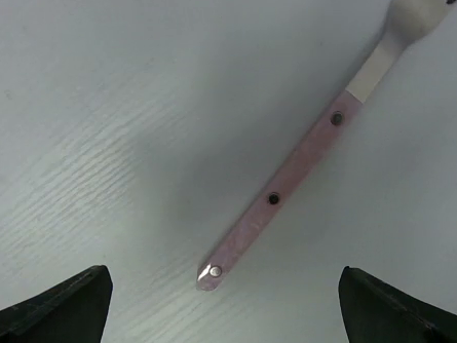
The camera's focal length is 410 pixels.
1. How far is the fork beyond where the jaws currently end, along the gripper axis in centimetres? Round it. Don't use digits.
eleven centimetres
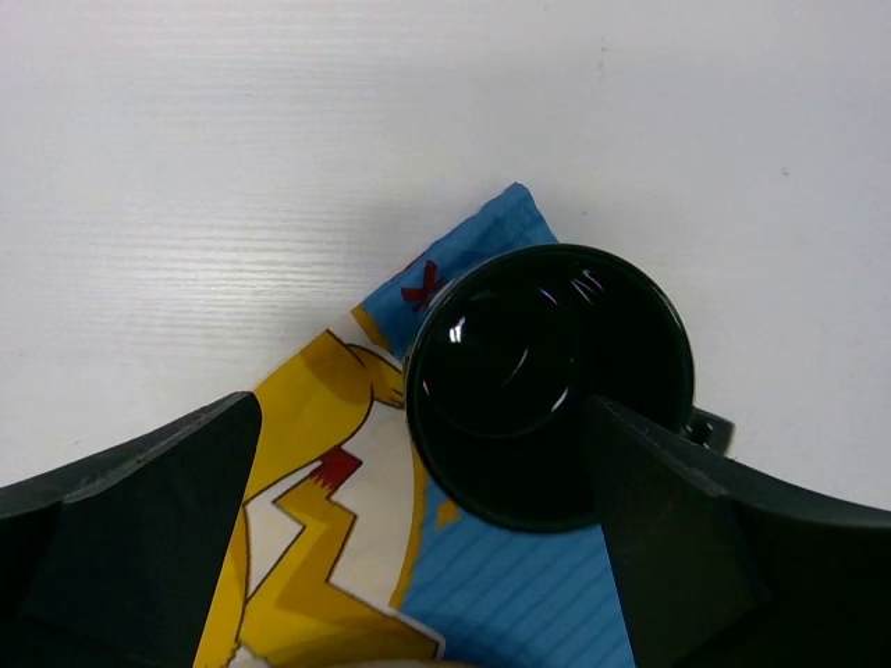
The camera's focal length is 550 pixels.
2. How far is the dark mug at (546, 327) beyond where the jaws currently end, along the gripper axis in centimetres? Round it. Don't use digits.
six centimetres
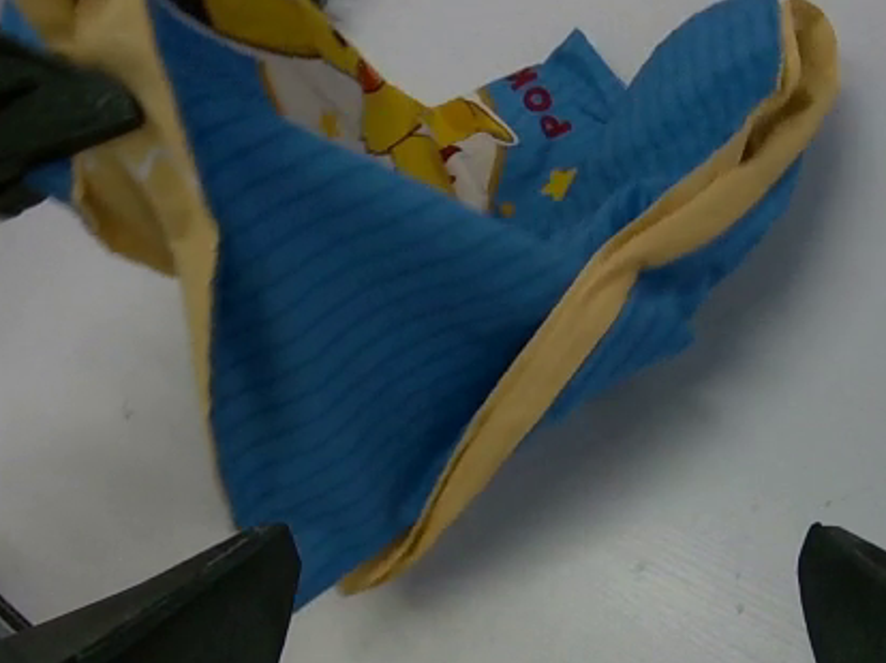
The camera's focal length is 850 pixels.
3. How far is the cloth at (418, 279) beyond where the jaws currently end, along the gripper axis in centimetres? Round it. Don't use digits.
twenty centimetres
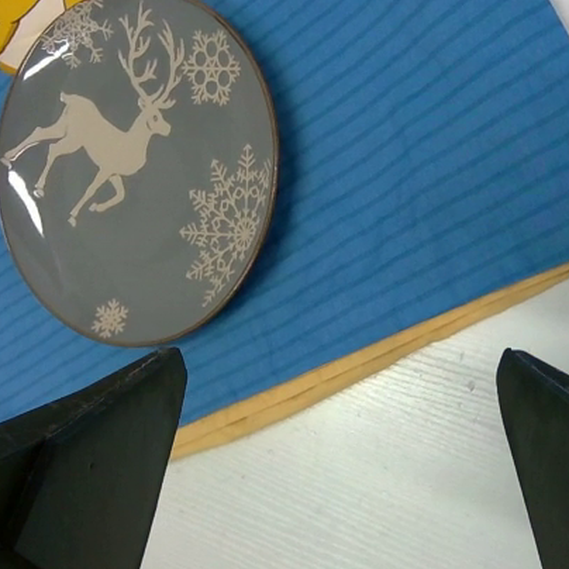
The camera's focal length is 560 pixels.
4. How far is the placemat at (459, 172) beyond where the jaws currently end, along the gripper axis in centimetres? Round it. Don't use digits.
fourteen centimetres
